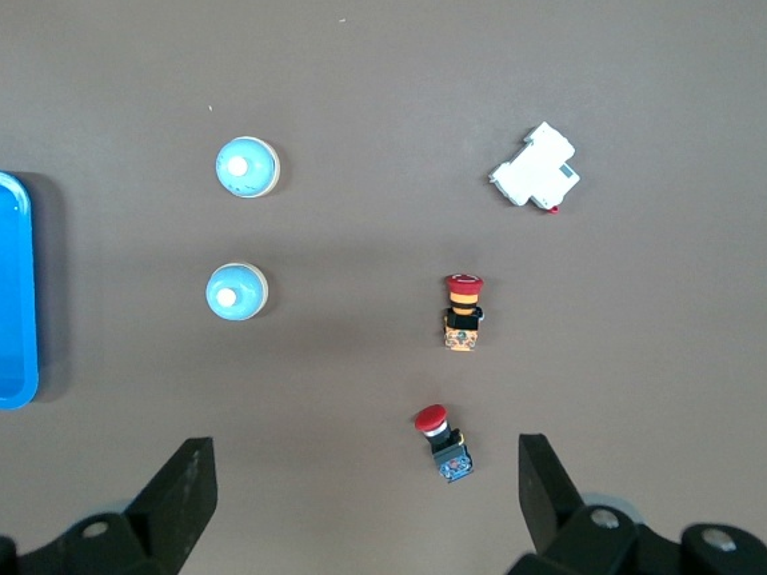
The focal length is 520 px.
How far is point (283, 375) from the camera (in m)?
0.585
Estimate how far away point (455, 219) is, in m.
0.554
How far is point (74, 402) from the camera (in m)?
0.599
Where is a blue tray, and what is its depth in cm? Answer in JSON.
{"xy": [4, 358], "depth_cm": 59.1}
